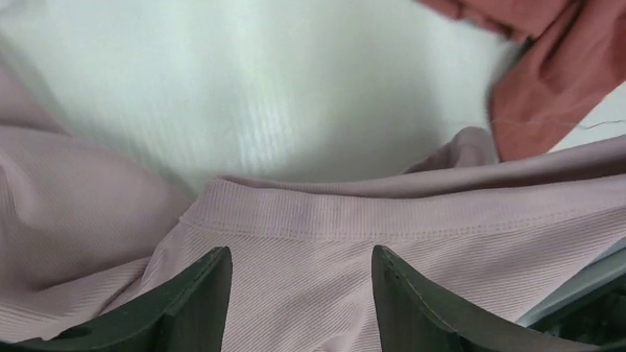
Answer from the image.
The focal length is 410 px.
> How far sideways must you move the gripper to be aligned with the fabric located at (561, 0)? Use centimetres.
Right: 19.3 centimetres
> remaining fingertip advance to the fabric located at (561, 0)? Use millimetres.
Roughly 229 millimetres
